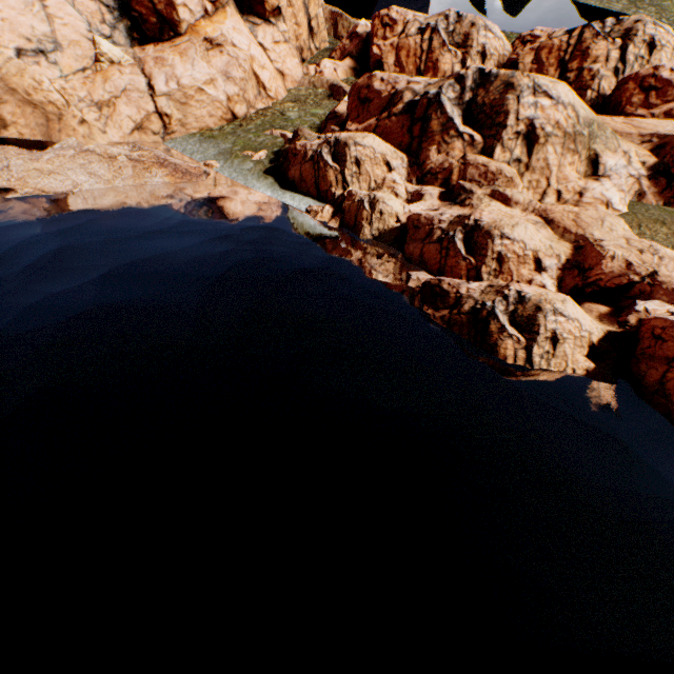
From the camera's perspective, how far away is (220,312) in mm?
13023

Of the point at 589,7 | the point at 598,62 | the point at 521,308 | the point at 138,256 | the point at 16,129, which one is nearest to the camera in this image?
the point at 521,308

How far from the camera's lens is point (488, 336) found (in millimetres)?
13461

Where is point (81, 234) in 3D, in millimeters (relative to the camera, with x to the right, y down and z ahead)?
(-12326, -4956, 16266)

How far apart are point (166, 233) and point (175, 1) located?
3387 cm

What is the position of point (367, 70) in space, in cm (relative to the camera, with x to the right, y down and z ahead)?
(406, -3609, 4556)

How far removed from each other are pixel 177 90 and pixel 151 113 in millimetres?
3333

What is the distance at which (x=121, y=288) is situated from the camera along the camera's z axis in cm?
1336

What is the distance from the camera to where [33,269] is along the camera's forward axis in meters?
13.5

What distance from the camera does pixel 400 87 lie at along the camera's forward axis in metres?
24.3

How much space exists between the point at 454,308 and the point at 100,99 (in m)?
37.2

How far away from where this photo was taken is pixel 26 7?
2928cm

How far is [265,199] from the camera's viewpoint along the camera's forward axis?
24.0m

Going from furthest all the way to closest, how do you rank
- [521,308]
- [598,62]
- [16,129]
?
[598,62] → [16,129] → [521,308]

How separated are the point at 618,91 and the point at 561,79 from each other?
6728 millimetres

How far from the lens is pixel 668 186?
21.7 meters

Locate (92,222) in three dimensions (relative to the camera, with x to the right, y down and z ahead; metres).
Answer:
(-12.61, -5.89, 17.36)

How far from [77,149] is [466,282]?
78.2ft

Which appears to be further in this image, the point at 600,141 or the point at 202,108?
the point at 202,108

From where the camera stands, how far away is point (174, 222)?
18781mm

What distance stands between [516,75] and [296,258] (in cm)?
1829

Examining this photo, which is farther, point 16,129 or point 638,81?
point 638,81

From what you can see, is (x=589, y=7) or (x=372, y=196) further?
(x=589, y=7)
